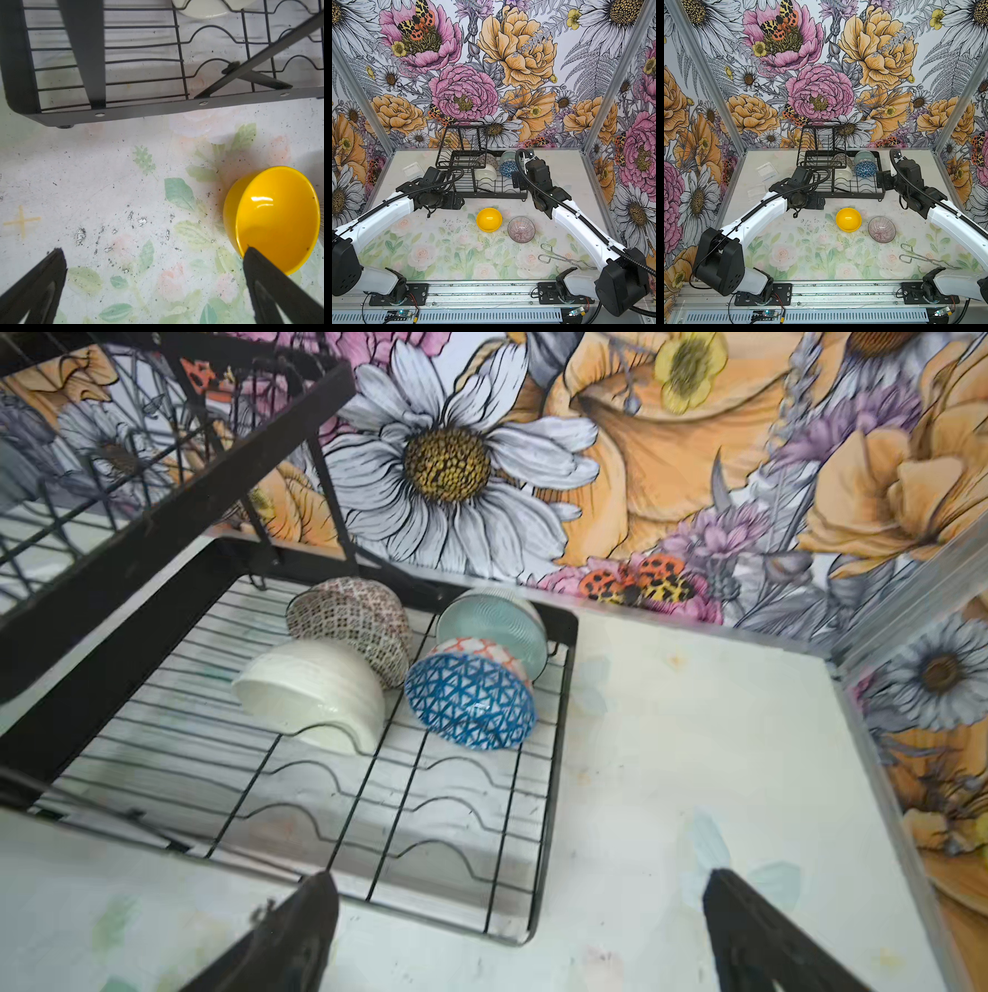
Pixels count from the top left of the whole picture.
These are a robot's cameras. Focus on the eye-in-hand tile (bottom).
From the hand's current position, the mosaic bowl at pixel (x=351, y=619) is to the left.
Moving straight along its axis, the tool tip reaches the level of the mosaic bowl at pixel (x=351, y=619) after 0.239 meters.
